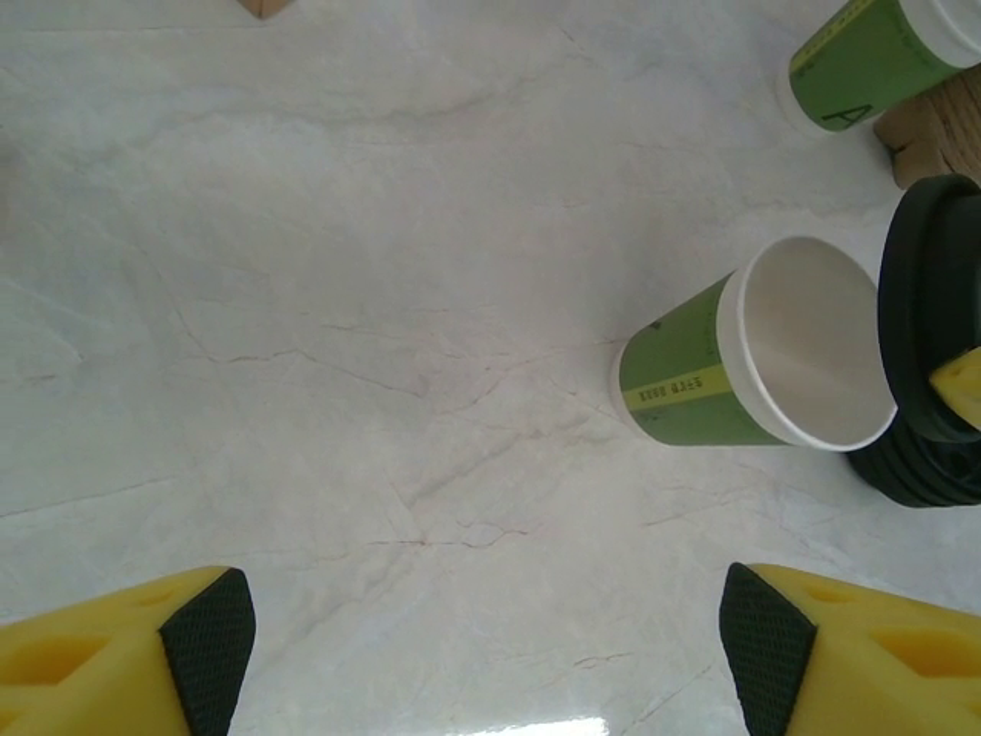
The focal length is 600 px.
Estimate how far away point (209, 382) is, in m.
0.25
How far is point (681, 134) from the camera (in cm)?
38.5
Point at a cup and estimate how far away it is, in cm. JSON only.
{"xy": [702, 367], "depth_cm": 24.6}
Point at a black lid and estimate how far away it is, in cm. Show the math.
Location: (931, 259)
Opposite edges: (929, 178), (929, 439)
Apparent size = 439 - 178 = 261 px
Real size ≈ 8.4 cm
Depth = focal length * real size / apparent size = 600 * 8.4 / 261 = 19.3 cm
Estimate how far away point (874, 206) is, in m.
0.44
